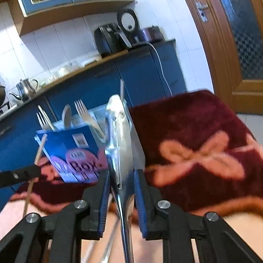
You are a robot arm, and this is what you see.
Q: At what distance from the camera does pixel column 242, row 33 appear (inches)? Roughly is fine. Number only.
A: 34
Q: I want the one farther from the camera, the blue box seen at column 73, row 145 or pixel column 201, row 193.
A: blue box seen at column 73, row 145
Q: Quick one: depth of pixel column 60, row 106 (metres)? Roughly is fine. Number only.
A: 0.72
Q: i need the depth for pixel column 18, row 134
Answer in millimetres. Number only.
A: 588
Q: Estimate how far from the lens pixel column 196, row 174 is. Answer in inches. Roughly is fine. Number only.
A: 9
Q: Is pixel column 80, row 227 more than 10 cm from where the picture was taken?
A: nope
